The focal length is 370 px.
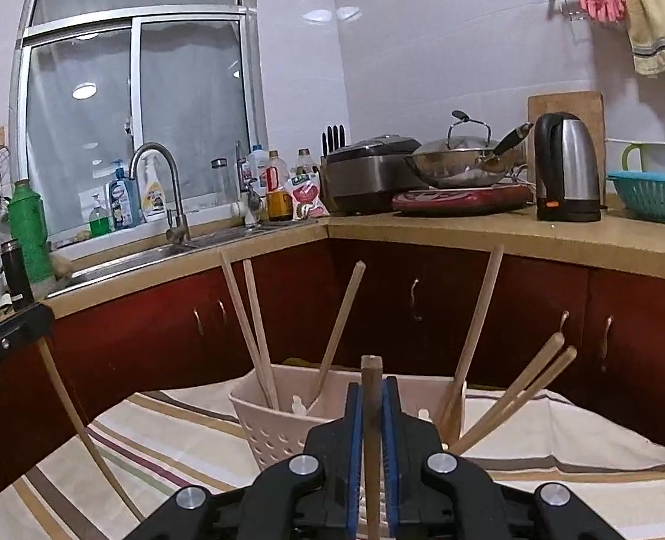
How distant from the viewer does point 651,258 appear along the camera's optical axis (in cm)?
36.1

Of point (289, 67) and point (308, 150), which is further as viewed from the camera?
point (289, 67)

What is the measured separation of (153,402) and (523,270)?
67.8 cm

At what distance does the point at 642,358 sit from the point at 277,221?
45.49 inches

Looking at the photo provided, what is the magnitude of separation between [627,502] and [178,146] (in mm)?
1749

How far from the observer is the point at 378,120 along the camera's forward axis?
1.55m

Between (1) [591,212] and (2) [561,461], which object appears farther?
(1) [591,212]

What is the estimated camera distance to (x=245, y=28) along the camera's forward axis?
4.796ft

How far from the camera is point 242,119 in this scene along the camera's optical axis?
1.60 m

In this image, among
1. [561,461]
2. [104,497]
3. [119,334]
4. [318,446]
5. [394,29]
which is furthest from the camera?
[394,29]

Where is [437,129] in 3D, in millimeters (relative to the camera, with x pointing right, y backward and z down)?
(390, -1297, -552)

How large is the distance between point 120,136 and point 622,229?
170.0 centimetres

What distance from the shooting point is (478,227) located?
0.65 m

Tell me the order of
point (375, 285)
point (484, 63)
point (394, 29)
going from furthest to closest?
point (394, 29)
point (484, 63)
point (375, 285)

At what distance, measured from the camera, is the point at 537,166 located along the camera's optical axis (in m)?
0.62

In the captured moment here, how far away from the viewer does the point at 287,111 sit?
1.53m

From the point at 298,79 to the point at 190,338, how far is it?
1282 mm

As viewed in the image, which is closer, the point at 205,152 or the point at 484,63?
the point at 484,63

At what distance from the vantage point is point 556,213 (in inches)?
24.39

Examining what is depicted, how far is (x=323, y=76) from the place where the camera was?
160.9cm

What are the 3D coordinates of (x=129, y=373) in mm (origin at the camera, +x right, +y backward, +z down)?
(-491, -747, 231)

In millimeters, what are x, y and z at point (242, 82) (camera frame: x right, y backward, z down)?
(-452, -1563, -906)

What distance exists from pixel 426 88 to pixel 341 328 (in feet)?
4.31
